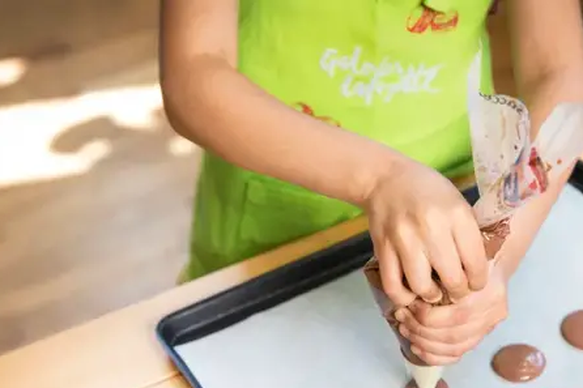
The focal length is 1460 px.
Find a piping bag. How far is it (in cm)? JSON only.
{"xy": [502, 180], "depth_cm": 110.6}
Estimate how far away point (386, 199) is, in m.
1.185
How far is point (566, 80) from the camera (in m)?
1.382
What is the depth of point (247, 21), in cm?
144.7
